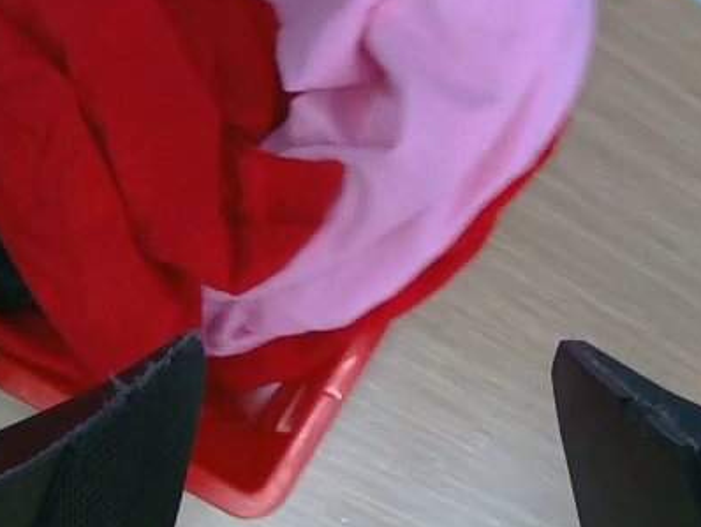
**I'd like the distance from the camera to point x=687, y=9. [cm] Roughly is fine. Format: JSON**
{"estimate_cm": 45}

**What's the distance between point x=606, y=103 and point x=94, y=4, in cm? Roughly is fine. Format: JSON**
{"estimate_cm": 31}

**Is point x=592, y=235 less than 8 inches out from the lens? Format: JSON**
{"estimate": false}

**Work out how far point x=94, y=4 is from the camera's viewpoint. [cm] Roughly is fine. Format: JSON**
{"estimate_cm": 30}

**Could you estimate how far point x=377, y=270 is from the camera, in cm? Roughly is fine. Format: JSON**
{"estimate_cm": 32}

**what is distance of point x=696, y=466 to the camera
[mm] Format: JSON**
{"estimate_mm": 79}

